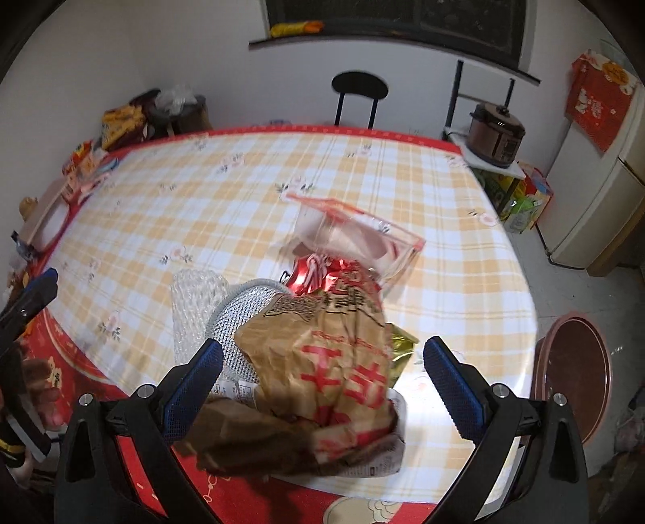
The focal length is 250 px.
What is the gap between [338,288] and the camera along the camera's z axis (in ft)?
0.519

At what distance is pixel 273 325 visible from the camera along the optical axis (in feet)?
0.479

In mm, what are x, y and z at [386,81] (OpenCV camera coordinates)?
(336, -960, 979)

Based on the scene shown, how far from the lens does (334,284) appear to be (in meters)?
0.164

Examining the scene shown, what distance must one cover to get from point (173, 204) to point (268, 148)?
0.771 feet

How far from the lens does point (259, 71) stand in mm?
970

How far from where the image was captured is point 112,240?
1.282 ft

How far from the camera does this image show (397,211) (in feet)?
1.177

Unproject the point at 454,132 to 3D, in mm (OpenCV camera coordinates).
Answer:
(726, -739, 1065)

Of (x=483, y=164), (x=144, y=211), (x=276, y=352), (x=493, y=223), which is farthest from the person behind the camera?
(x=483, y=164)

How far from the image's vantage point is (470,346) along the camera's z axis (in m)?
0.232

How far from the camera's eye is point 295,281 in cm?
22.0

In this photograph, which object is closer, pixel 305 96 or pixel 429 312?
pixel 429 312

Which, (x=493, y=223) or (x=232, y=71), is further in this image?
(x=232, y=71)

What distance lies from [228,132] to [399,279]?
0.584 meters

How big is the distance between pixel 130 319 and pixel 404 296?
0.393 metres

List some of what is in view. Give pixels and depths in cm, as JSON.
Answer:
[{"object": "crumpled brown paper bag", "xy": [323, 363], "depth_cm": 12.5}, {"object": "gold wrapper", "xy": [401, 349], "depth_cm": 20.9}]

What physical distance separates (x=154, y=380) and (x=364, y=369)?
0.925 feet
